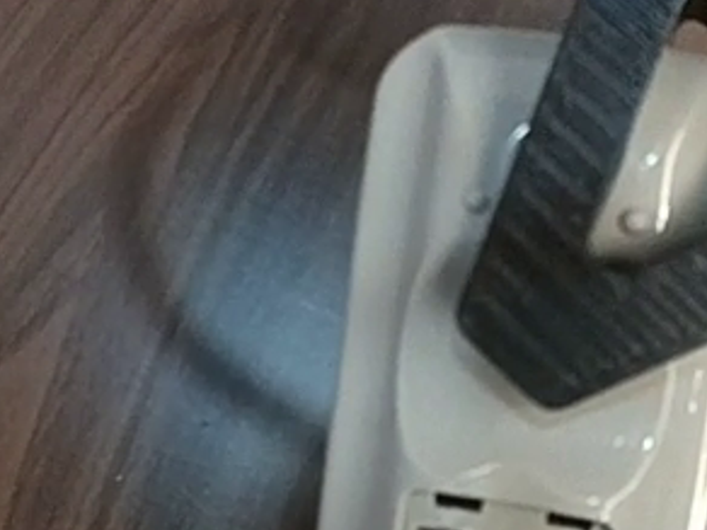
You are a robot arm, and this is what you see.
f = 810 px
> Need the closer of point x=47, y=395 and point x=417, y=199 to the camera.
Point x=417, y=199.
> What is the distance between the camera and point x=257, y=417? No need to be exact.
18 cm.
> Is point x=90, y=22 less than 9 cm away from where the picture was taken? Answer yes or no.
No.
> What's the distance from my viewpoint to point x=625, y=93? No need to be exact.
7 cm.
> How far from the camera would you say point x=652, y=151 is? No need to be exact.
8 cm.
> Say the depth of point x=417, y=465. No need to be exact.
9 cm.
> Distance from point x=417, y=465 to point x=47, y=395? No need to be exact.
12 cm.
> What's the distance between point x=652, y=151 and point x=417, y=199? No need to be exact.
3 cm.
